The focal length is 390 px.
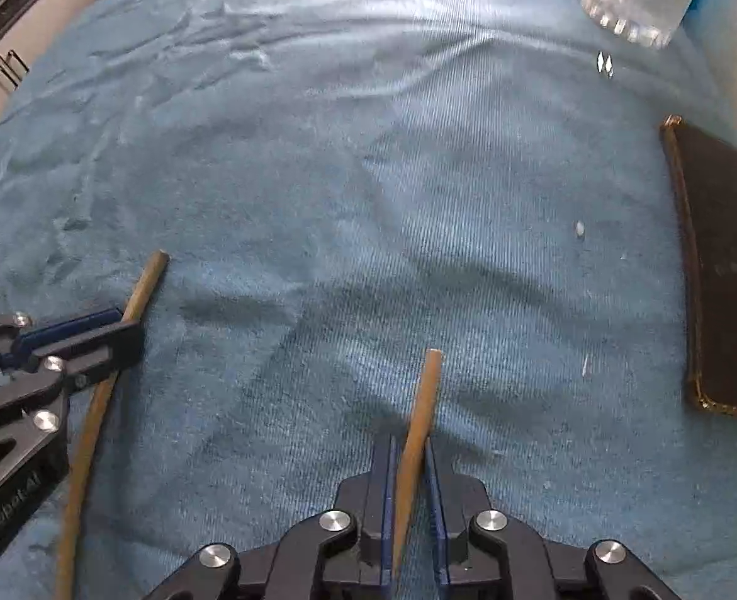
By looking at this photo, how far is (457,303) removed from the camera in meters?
0.14

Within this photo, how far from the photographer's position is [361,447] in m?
0.12

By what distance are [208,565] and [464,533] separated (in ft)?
0.18

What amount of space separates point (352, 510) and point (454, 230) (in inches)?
4.17

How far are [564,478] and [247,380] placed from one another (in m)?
0.12

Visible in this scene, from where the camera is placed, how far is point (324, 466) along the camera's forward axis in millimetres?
123

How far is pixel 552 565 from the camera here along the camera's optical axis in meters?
0.06

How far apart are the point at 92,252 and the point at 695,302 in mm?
287

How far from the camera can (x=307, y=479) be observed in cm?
12.2

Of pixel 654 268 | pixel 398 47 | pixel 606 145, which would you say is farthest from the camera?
pixel 398 47

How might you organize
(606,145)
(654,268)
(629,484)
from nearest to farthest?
(629,484) → (654,268) → (606,145)

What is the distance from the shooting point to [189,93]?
0.617 ft

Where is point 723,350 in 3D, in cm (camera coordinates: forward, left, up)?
(11.2, -15.0, -1.6)

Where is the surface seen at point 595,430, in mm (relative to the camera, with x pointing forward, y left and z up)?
(117, -82, -46)

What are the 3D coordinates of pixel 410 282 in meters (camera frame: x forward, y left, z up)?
(0.140, -0.015, 0.006)

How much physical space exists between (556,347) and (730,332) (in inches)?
3.57

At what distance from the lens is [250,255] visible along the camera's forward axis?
0.15m

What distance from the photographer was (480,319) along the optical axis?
134 mm

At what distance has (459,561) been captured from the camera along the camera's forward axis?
6.5 cm

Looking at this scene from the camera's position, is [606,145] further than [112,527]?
Yes

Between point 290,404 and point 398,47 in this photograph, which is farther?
point 398,47

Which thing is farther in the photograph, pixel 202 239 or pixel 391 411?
pixel 202 239

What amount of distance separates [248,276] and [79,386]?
78mm
